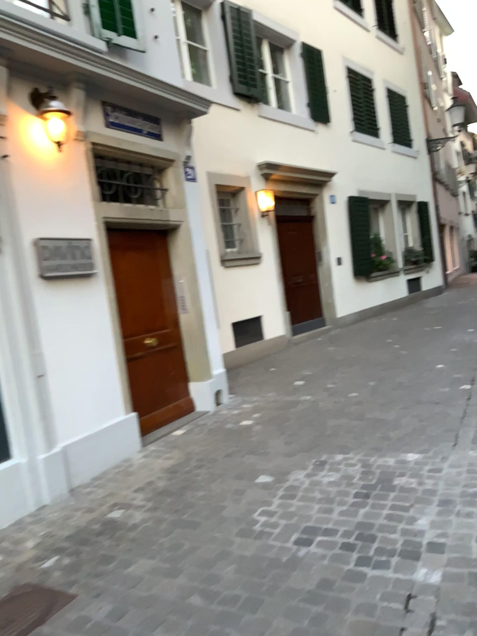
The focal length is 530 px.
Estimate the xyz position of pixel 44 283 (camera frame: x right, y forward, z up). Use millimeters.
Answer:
(-1334, 3684, 193)

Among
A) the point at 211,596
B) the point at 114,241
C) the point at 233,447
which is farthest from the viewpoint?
the point at 114,241

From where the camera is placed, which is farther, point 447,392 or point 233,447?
point 447,392

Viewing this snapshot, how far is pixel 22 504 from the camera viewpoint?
3.42m

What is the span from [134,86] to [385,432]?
3401 mm

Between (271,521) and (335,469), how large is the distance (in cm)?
76

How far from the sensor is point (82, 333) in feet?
13.1

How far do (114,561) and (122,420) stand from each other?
1.68 m

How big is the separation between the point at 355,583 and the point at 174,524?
1.12 meters

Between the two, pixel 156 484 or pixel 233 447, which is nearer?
pixel 156 484

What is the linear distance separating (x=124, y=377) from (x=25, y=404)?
3.65 feet

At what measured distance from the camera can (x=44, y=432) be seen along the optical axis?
11.8ft

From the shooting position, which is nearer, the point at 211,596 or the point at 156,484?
the point at 211,596

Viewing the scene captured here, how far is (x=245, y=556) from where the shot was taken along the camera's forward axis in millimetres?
2549

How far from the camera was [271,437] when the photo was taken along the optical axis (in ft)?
13.9

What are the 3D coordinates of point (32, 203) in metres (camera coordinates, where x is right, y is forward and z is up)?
(-1.41, 3.66, 0.74)

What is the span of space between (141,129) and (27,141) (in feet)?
4.35

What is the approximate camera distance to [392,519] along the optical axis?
8.96 ft

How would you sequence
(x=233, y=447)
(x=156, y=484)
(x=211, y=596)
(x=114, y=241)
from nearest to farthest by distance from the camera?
(x=211, y=596) < (x=156, y=484) < (x=233, y=447) < (x=114, y=241)

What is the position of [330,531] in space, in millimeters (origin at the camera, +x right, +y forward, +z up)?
(470, 2686, -1114)

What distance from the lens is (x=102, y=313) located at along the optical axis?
166 inches

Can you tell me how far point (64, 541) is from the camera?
2.94 meters

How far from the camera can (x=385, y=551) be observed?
8.05 ft
